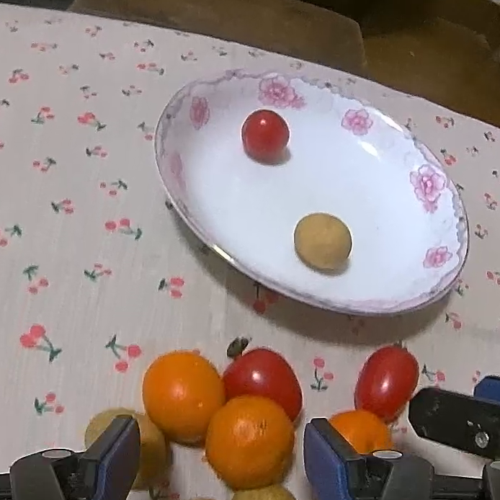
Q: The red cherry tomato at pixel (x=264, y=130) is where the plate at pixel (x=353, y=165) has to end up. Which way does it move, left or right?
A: left
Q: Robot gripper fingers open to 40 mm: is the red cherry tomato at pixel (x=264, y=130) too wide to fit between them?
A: nope
